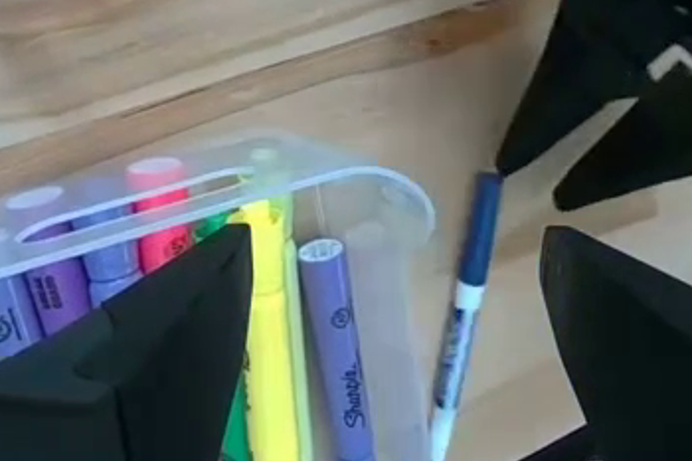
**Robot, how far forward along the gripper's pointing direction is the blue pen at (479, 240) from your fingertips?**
roughly 14.5 cm

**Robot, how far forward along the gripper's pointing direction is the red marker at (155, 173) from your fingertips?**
roughly 9.4 cm

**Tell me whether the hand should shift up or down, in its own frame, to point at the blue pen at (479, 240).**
down

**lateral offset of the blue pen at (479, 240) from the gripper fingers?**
4.4 cm to the right

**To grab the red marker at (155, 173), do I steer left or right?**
left

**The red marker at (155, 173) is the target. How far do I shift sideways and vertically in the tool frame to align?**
7.3 cm to the left, 2.2 cm down

